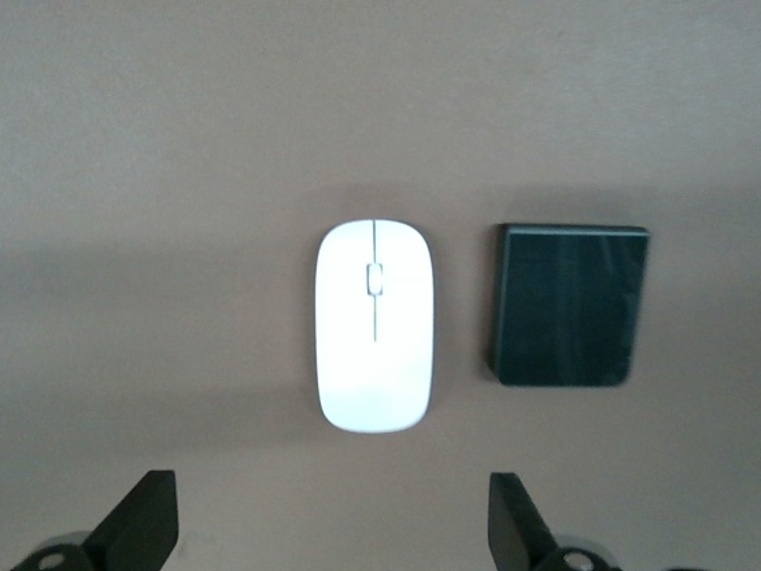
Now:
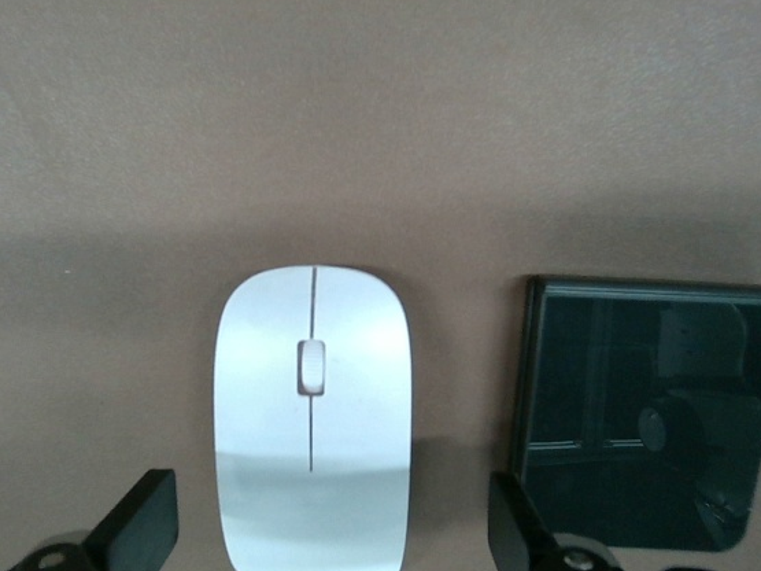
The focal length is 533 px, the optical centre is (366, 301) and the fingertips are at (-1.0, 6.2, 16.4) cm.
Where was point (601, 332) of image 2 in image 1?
[543, 255]
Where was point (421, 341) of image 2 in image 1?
[437, 265]
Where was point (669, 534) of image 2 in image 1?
[584, 377]
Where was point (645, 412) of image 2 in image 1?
[569, 302]
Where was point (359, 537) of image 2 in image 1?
[403, 384]
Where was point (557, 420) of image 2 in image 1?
[518, 309]
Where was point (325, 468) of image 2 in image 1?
[384, 339]
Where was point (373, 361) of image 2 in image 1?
[411, 275]
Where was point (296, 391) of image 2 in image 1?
[366, 293]
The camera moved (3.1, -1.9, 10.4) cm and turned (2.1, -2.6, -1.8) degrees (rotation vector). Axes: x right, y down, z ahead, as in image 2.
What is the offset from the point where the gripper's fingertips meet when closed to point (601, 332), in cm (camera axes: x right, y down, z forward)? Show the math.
In image 1: (543, 255)
Lens distortion: small
Without the rotation = (543, 255) rotated by (-2.1, 2.6, 1.8) degrees = (571, 280)
Shift in y = 280 - 332 = -52 px
Pixels from centre = 280 - 301 = -21 px
Depth = (focal length × move down - pixels from centre × move ahead) / shift = (533 × (-1.9) - (-21) × 10.4) / (-52) = (-1012.7 - (-218.4)) / (-52) = -794.3 / (-52) = 15.3 cm
Right of the camera = (x - centre x) × depth / focal length = (601 - 366) × 15.3 / 533 = 6.7 cm
Down from the camera = (y - centre y) × depth / focal length = (332 - 301) × 15.3 / 533 = 0.9 cm
From the fingertips = (right, down, depth) - fingertips = (6.7, 0.9, 15.3) - (-1.0, 6.2, 16.4) = (7.7, -5.3, -1.1) cm
Between the fingers? no
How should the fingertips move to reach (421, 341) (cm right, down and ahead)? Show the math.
In image 1: (437, 265)
Lens distortion: small
Without the rotation = (437, 265) rotated by (-2.1, 2.6, 1.8) degrees = (462, 287)
Shift in y = 287 - 341 = -54 px
Pixels from centre = 287 - 301 = -14 px
Depth = (focal length × move down - pixels from centre × move ahead) / shift = (533 × (-1.9) - (-14) × 10.4) / (-54) = (-1012.7 - (-145.6)) / (-54) = -867.1 / (-54) = 16.1 cm
Right of the camera = (x - centre x) × depth / focal length = (421 - 366) × 16.1 / 533 = 1.7 cm
Down from the camera = (y - centre y) × depth / focal length = (341 - 301) × 16.1 / 533 = 1.2 cm
From the fingertips = (right, down, depth) - fingertips = (1.7, 1.2, 16.1) - (-1.0, 6.2, 16.4) = (2.7, -5.0, -0.3) cm
Between the fingers? no
